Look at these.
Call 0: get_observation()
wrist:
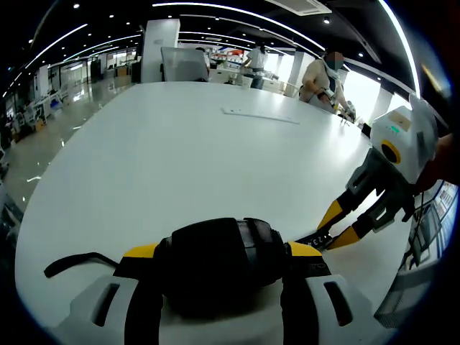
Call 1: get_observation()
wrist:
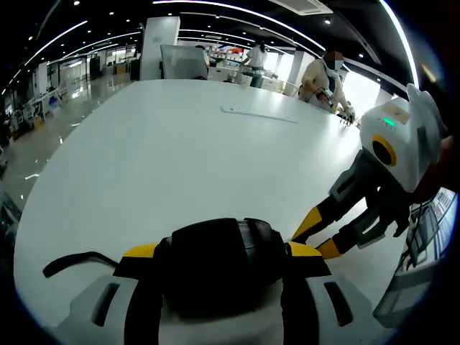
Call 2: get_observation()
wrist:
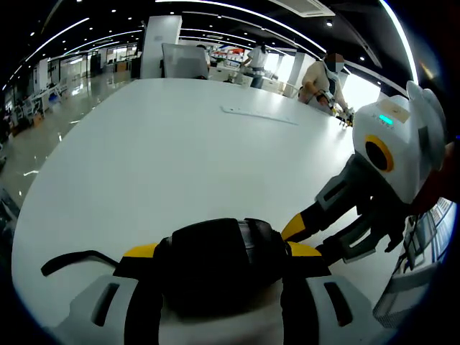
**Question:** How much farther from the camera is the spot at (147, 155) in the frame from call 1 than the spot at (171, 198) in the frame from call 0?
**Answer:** 4.6 cm

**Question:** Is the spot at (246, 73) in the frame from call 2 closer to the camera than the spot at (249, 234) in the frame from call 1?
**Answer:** no

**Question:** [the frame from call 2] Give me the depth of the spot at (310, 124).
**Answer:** 60.5 cm

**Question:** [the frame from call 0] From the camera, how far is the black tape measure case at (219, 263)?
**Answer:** 6.4 cm

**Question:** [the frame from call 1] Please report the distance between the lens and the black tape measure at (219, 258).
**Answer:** 6.5 cm

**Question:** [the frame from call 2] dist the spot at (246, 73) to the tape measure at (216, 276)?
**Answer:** 289.0 cm

